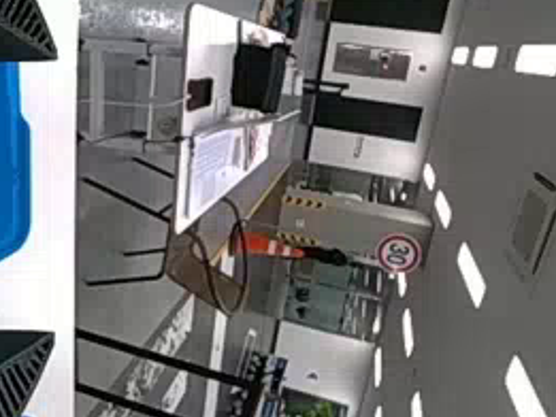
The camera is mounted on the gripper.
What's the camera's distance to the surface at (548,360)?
3.51 m

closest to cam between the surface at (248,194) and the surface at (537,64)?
the surface at (537,64)

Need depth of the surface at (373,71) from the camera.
9.86 m

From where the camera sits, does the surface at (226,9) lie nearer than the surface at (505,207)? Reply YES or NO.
YES

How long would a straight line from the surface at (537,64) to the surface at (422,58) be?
4.94 m

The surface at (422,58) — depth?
9.57 m

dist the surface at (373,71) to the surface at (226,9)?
6.92 m

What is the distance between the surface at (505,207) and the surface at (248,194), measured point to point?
2.95 m

